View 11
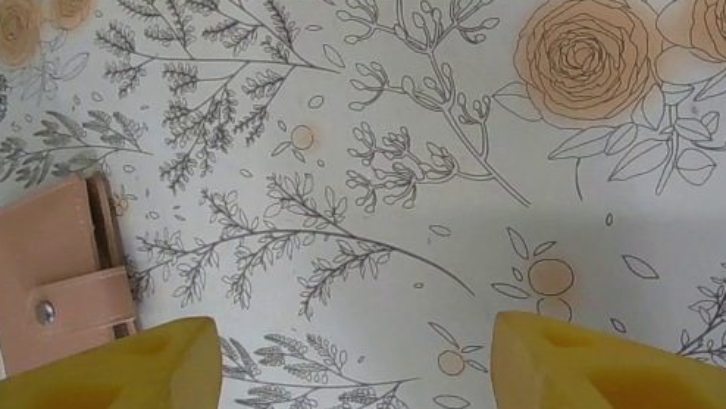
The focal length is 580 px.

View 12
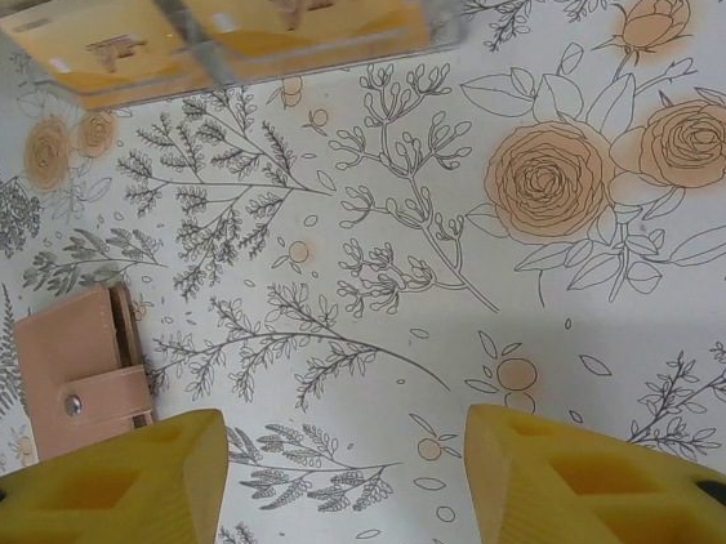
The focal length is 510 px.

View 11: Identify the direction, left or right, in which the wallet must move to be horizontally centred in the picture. right
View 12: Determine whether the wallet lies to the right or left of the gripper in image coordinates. left
